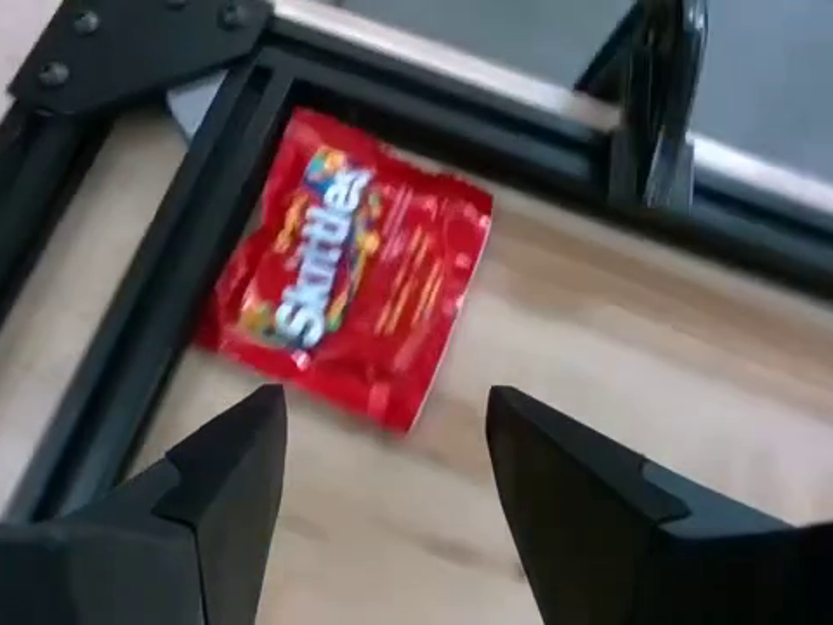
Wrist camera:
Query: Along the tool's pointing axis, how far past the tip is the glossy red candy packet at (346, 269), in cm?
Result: 6.8 centimetres ahead.
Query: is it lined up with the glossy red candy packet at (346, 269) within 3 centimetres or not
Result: yes
